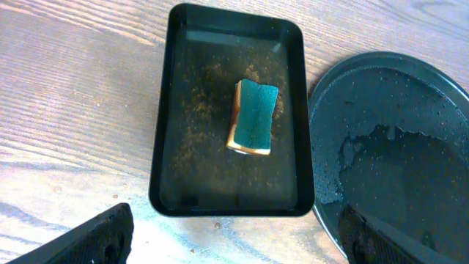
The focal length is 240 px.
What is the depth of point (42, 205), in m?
0.251
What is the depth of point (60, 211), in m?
0.252
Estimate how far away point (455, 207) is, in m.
0.355
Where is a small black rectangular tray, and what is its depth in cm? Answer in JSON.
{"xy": [229, 46], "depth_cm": 35.1}
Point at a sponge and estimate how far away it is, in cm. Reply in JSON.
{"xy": [256, 95], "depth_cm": 30.6}
